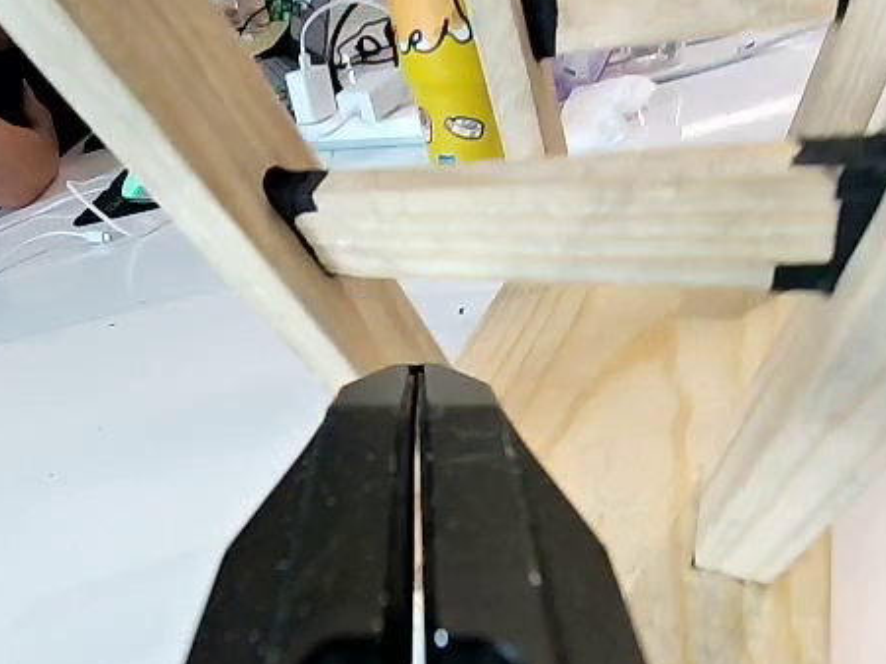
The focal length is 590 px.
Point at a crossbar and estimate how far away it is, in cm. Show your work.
Position in the image: (574, 215)
Edge pixels: (307, 246), (877, 209)
Size in pixels = sqrt((877 - 307)**2 + (246 - 209)**2) = 571 px
True size ~ 9.6 cm
Distance from the camera = focal length * true size / size in pixels = 590 * 9.6 / 571 = 9.9 cm
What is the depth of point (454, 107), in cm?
48.1
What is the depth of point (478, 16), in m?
0.24
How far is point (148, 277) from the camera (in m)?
0.47
